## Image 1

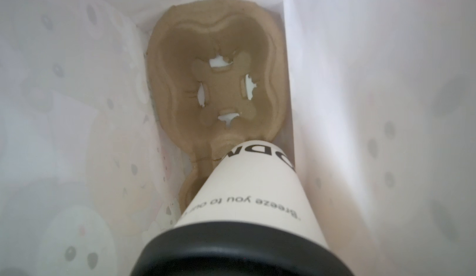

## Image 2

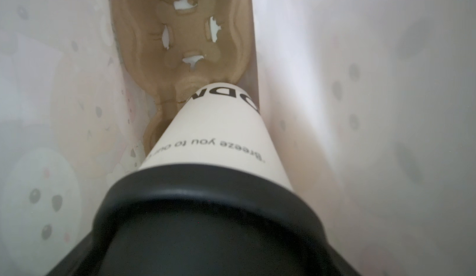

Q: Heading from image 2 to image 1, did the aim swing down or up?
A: up
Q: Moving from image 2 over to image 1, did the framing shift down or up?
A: up
